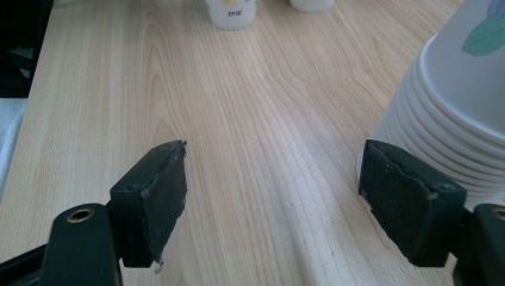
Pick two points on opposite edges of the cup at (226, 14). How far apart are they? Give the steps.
Real size ≈ 5.0 cm
Edge pixels: (210, 14), (255, 14)
Size in pixels = 255 - 210 = 45 px
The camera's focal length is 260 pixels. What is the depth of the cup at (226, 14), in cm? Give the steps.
Depth = focal length * real size / size in pixels = 260 * 5.0 / 45 = 28.9 cm
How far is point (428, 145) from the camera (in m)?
0.113
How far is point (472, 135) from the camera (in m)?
0.095
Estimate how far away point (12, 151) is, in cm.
22.4
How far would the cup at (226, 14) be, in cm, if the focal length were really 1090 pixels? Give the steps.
Depth = focal length * real size / size in pixels = 1090 * 5.0 / 45 = 121.1 cm
